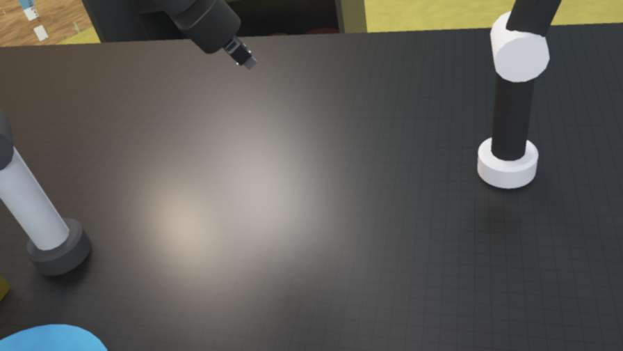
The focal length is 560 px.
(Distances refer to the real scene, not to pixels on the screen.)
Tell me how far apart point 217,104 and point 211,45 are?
0.343 m

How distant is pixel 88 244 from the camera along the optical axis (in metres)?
0.719

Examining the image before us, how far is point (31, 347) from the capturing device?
0.612 m

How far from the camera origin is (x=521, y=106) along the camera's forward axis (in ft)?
2.039

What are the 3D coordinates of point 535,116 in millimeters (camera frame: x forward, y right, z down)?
(782, 313, -82)

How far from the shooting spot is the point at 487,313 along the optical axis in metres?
0.568

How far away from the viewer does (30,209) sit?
0.646 m

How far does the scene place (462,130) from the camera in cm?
78.5

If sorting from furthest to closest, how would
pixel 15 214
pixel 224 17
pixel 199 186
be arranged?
pixel 199 186 > pixel 15 214 > pixel 224 17

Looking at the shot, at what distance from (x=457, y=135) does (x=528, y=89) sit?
178 mm

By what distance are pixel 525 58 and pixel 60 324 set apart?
0.576m

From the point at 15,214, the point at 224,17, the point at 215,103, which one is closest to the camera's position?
the point at 224,17

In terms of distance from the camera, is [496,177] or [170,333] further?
[496,177]

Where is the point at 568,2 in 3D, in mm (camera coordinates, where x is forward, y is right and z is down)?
(2550, 1173, -789)

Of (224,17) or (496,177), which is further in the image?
(496,177)

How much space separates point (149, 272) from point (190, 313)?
0.297 feet

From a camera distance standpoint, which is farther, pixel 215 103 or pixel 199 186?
pixel 215 103

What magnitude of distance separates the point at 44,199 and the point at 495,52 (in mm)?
535

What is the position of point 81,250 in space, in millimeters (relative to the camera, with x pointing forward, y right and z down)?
(703, -289, 94)

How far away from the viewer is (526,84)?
603mm

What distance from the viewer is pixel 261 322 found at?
23.72 inches

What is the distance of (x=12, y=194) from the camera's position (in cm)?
62.5

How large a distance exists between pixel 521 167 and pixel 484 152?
0.160ft
